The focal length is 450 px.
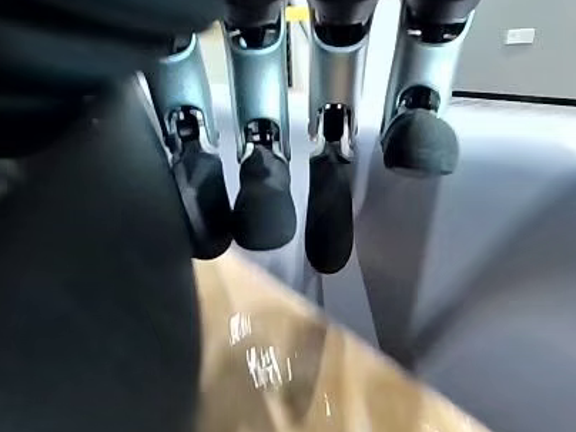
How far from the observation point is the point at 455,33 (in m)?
0.09

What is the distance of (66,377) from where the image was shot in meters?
0.07

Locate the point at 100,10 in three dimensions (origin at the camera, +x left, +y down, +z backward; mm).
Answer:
(22, -24, -53)

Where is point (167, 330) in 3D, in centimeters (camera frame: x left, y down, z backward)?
(3.1, 3.0, -11.9)

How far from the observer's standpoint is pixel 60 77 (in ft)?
0.20

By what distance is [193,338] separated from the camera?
0.13 m

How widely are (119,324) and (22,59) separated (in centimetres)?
4.7

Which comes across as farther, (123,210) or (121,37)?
(123,210)

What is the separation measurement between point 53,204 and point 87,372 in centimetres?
2.9

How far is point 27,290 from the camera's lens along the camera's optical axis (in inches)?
2.77

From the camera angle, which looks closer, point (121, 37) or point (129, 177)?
point (121, 37)

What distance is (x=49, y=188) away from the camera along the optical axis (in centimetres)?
7.1

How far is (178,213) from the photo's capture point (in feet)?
0.29

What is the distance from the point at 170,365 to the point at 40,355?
55 mm

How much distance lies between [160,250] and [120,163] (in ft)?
0.06

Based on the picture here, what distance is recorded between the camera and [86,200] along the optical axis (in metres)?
0.07

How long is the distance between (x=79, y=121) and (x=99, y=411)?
0.05 metres

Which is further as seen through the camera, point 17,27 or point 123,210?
point 123,210

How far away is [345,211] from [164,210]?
0.206ft

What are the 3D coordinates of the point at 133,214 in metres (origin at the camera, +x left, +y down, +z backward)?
(0.028, 0.000, -0.082)

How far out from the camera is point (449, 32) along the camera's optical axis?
0.285ft
